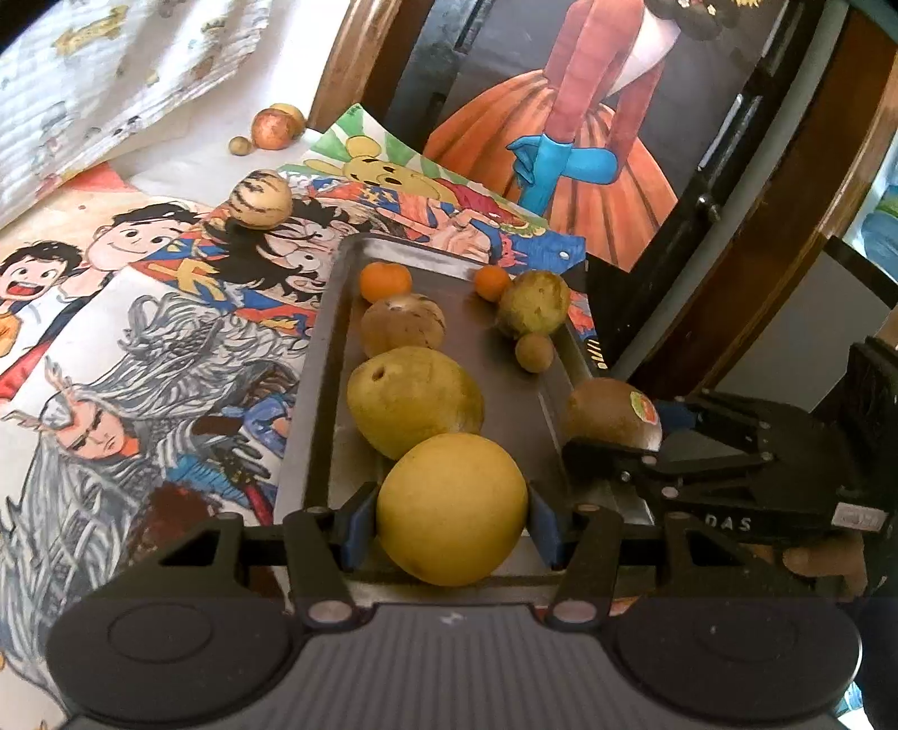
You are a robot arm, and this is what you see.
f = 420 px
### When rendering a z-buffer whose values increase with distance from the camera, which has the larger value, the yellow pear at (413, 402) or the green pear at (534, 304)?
the green pear

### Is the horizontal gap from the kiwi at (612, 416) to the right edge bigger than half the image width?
no

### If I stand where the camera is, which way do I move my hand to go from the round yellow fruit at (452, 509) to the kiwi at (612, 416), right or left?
right

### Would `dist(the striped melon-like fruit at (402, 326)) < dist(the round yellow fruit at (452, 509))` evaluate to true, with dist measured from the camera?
no

